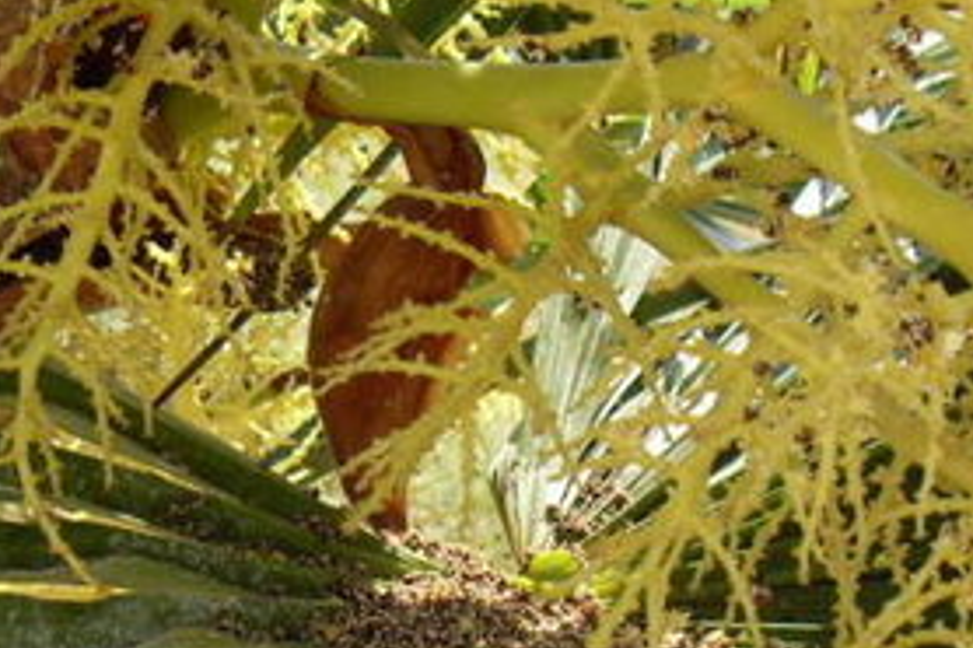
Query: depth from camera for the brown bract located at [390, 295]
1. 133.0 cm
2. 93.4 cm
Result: 1
